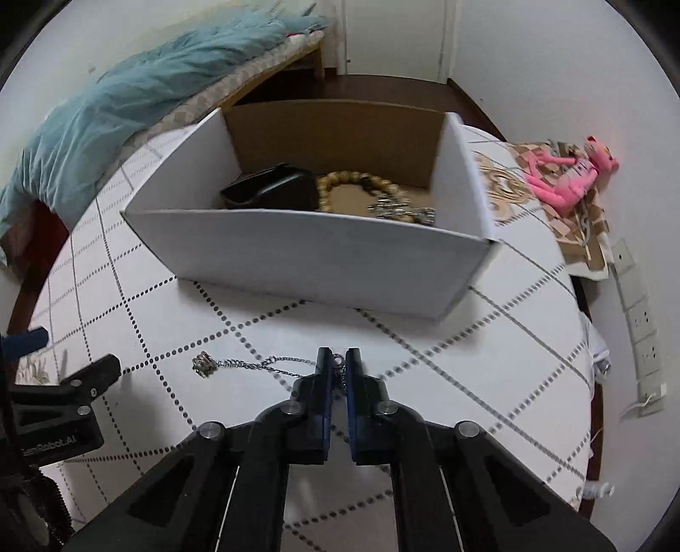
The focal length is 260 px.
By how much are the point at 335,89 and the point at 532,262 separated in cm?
189.7

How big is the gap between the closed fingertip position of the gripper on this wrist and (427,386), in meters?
0.048

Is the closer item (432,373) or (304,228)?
(304,228)

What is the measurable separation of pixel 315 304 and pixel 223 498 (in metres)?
0.113

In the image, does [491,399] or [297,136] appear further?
[297,136]

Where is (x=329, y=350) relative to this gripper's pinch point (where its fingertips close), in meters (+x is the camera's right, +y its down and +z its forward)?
(-0.005, -0.008, -0.011)

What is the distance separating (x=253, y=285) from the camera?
0.479 feet

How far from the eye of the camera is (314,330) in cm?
14.2

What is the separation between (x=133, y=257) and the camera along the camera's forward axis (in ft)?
0.583

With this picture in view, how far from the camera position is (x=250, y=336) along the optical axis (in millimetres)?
141

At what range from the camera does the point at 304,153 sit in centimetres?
18.7

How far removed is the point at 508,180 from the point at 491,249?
194mm

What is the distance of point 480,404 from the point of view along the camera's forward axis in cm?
11.5

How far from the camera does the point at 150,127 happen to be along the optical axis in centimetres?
34.1

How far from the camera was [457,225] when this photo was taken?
11.9cm

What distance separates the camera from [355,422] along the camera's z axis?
0.075 m

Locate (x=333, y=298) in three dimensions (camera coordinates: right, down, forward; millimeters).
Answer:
(-2, 5, 141)

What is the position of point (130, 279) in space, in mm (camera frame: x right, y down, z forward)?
(-169, -8, 165)

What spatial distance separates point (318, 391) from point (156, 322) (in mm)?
131

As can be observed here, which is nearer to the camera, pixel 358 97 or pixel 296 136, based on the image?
pixel 296 136

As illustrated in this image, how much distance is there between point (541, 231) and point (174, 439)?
12.13 inches

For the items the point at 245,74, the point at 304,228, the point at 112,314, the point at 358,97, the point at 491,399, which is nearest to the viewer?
the point at 304,228

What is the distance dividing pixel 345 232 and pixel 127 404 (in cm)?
17.1

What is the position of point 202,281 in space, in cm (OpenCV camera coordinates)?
(-9.0, -0.5, 15.8)

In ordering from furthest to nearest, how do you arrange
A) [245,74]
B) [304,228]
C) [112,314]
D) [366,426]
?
[245,74] > [112,314] > [304,228] > [366,426]

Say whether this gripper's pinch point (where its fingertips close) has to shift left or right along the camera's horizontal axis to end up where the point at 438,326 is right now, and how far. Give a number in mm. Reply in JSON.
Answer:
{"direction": "right", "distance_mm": 55}

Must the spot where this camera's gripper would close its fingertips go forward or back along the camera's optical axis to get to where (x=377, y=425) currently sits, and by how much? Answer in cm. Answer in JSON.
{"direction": "back", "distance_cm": 5.5}
